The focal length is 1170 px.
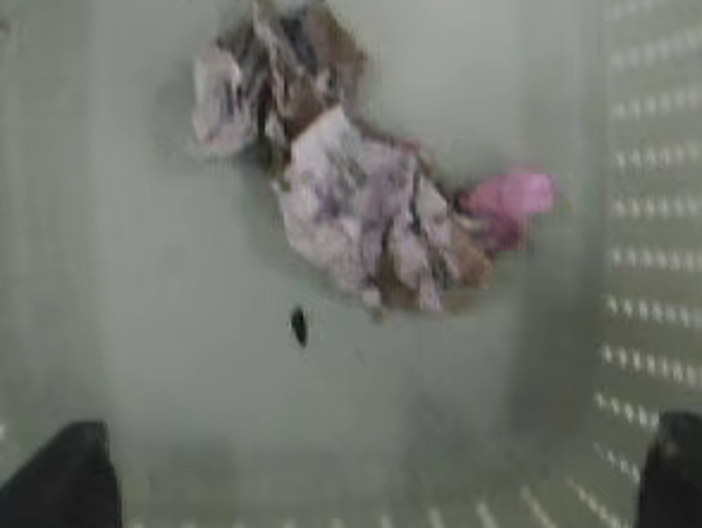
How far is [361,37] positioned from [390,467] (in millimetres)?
92

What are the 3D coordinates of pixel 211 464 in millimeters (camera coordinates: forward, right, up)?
(249, -29, -42)

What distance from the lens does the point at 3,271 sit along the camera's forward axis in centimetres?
24.0

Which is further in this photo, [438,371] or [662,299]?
[438,371]

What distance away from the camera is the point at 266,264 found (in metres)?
0.249

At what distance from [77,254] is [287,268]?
4.4 cm

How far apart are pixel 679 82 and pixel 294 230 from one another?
0.079 meters

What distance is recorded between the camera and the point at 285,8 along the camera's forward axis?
0.247m

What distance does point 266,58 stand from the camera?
22.7cm

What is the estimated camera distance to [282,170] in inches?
9.00

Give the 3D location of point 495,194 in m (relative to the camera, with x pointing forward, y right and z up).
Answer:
(0.237, 0.029, 0.014)

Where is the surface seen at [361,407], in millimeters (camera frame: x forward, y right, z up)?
(251, 2, -30)

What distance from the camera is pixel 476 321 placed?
0.252 metres

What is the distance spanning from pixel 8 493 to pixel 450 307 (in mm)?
153

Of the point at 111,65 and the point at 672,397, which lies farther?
the point at 111,65

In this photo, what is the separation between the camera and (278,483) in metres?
0.249

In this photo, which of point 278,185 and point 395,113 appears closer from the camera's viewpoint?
point 278,185

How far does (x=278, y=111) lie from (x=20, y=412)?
8.0 cm

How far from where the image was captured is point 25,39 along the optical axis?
0.797 feet

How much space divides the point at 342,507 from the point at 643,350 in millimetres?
71

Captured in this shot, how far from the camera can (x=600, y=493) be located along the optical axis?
23.0 centimetres
